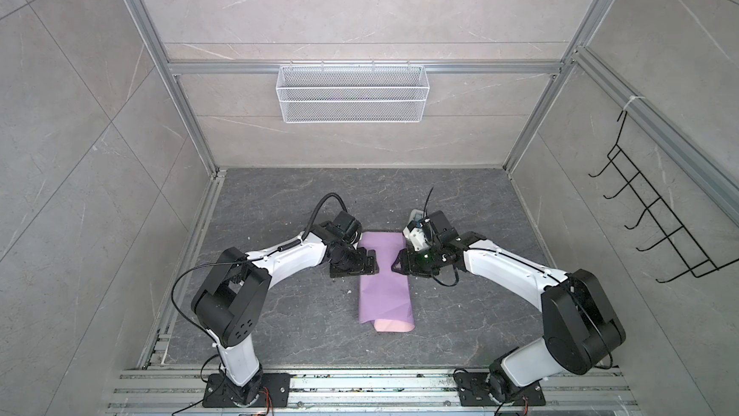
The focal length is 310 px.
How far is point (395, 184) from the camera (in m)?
1.18
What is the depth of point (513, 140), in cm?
117.2
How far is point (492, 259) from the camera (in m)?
0.58
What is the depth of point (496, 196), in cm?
115.0
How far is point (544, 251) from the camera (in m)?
1.05
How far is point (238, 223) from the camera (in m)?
1.07
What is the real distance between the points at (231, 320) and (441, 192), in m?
0.89
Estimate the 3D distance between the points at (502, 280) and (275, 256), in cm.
41.0
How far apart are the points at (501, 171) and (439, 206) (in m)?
0.35
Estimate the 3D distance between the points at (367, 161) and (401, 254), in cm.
53.2
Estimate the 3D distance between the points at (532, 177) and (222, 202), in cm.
113.6
